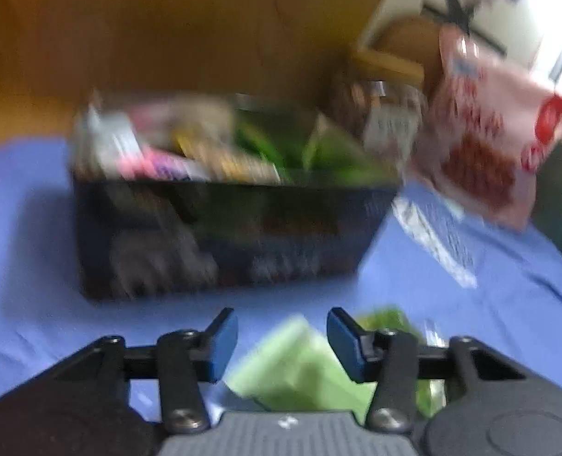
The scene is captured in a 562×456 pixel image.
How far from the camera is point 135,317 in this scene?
0.174 metres

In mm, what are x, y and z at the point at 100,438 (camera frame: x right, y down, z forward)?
(-34, 39, 49)

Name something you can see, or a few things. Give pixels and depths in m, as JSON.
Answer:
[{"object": "wooden panel", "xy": [187, 2], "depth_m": 0.269}, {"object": "light green packet", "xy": [302, 376], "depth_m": 0.157}, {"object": "black snack box", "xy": [228, 233], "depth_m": 0.178}, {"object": "blue cloth", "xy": [2, 242], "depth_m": 0.168}]

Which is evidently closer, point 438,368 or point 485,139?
point 438,368

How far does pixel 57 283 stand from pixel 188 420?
156mm

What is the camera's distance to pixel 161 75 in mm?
314

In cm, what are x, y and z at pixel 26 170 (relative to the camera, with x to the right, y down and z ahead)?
(-21.4, -4.9, 22.8)

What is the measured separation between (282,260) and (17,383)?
0.168 m

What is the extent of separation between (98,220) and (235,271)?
0.280 ft

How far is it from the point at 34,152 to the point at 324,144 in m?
0.267

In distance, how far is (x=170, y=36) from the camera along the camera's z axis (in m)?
0.288

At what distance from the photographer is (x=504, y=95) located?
354 millimetres

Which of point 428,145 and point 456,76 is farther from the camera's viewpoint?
point 428,145

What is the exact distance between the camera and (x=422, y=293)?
0.872ft

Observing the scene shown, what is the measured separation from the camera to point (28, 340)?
134mm

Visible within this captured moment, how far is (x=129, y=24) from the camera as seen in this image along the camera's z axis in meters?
0.263

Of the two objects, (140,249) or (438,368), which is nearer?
(438,368)

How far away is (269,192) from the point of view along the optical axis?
17.3cm
